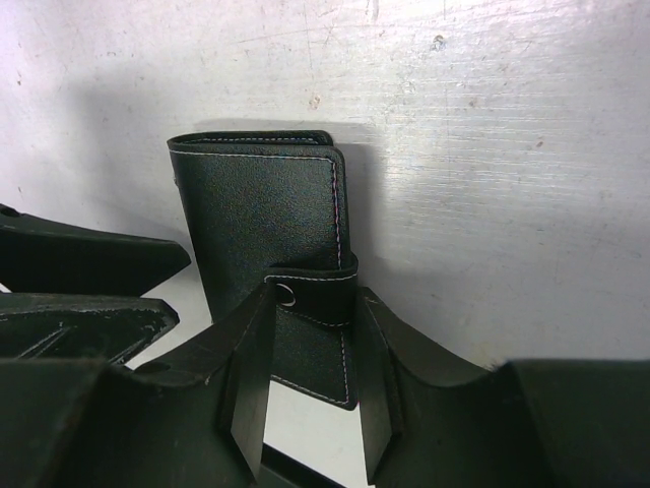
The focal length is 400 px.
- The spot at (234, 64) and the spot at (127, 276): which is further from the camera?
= spot at (127, 276)
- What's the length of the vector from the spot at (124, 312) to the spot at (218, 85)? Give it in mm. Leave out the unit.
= 91
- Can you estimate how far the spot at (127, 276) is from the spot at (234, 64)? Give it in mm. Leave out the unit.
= 111
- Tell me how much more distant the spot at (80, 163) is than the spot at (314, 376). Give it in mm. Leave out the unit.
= 66
